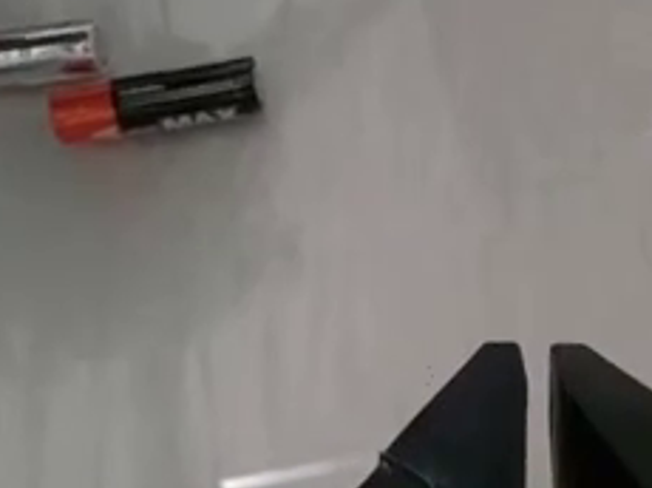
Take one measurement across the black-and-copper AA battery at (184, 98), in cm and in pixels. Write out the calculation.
Real size: about 4.8 cm
Edge pixels: (51, 119), (256, 87)
Size in pixels = sqrt((256 - 51)^2 + (119 - 87)^2) = 207 px
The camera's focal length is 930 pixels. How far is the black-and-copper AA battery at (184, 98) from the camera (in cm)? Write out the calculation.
Depth = focal length * real size / size in pixels = 930 * 4.8 / 207 = 21.6 cm
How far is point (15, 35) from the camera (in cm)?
22.7
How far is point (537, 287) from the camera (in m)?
0.21
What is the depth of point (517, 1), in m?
0.24
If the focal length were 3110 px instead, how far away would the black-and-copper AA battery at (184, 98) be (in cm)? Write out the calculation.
Depth = focal length * real size / size in pixels = 3110 * 4.8 / 207 = 72.1 cm
